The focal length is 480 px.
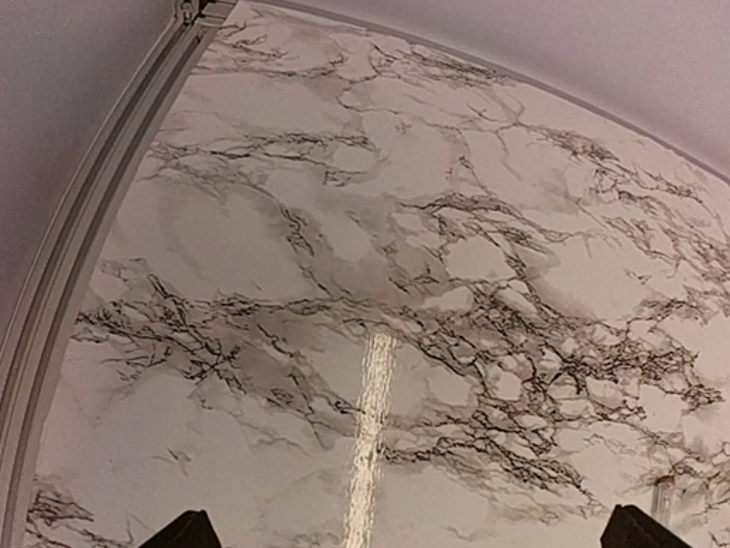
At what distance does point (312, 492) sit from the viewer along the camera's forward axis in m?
0.26

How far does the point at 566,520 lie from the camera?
0.927ft

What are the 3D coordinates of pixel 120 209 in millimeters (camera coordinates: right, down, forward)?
(-175, -47, 310)

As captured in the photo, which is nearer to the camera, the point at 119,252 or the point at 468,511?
the point at 468,511

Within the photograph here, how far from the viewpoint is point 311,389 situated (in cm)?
28.8

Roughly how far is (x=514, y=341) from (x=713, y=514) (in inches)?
10.26

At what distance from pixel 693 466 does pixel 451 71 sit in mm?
444

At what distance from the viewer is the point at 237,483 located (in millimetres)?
253

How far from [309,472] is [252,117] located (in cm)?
27.0

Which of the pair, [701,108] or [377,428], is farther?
[701,108]

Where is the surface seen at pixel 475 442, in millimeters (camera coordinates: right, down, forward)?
(72, 111, 295)

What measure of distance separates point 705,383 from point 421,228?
312 mm

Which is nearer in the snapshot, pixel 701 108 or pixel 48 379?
pixel 48 379

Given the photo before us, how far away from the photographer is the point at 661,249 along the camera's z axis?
0.42m

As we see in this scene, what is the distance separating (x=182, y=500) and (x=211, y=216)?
0.615 feet

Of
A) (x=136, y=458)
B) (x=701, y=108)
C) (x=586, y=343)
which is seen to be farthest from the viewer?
(x=701, y=108)

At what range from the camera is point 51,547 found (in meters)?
0.21

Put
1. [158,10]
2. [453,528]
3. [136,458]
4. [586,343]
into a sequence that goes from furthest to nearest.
[158,10] → [586,343] → [453,528] → [136,458]

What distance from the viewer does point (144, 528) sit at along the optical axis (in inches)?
8.99

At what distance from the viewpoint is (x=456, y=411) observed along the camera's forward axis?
0.30 metres

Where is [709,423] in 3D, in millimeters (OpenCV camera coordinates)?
(318, 137, 346)

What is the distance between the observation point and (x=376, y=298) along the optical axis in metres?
0.32

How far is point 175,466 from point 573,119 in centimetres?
49.4
